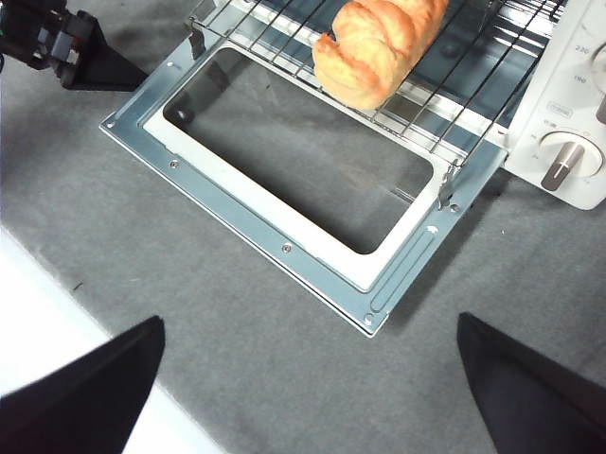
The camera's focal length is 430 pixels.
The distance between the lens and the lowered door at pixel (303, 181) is 15 inches.
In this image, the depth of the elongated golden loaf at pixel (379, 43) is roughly 10 inches.
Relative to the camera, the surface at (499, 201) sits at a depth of 13 inches.
